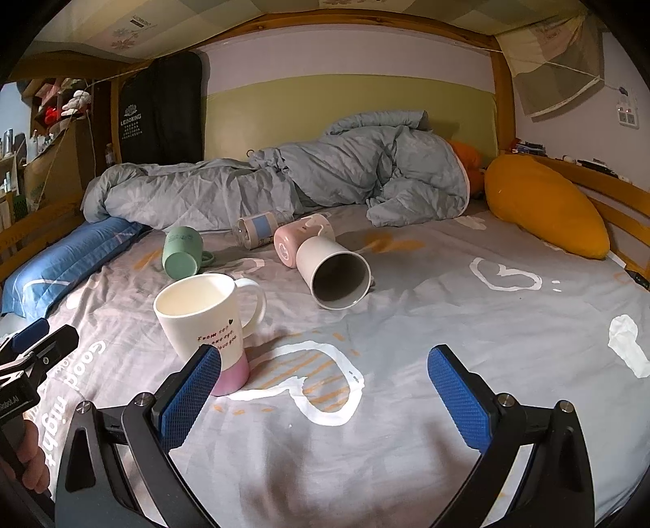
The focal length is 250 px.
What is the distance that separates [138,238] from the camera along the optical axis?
2.349 feet

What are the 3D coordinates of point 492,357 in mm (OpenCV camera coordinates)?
(180, 90, 213)

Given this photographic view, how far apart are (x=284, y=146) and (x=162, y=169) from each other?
45.7 centimetres

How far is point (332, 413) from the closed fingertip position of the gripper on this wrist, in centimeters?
10.8

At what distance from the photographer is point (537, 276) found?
0.331m

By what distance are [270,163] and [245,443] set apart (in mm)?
810

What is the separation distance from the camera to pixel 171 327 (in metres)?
0.172

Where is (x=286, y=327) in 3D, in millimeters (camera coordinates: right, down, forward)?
(-49, 68, 306)

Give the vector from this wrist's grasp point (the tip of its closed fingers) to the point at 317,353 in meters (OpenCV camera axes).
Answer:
(-0.010, 0.050, 0.129)

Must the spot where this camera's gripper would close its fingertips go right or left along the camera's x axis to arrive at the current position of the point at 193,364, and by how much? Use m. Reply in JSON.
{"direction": "left", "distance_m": 0.055}

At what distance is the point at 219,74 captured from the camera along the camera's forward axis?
80.3 centimetres

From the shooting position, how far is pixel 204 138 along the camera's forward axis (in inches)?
37.80

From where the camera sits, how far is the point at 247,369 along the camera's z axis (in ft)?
0.765

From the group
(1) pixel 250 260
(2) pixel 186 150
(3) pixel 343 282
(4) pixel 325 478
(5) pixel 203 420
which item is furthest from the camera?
(2) pixel 186 150

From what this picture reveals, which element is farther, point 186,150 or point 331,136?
point 186,150

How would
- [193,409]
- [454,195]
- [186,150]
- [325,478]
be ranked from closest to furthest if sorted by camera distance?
1. [193,409]
2. [325,478]
3. [454,195]
4. [186,150]

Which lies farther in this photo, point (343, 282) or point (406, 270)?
point (406, 270)

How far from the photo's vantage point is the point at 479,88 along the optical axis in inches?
32.04

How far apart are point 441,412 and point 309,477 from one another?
12.2 cm

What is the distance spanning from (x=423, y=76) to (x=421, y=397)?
1.266 metres

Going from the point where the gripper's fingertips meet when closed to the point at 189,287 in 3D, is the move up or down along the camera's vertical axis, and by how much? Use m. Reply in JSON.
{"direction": "up", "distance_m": 0.023}

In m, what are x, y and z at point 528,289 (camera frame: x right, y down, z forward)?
(0.329, 0.026, 0.303)

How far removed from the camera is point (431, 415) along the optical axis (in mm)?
175

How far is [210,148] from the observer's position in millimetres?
986

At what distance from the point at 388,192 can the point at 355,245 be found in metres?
0.375

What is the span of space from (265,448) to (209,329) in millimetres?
109

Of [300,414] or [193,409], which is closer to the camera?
[193,409]
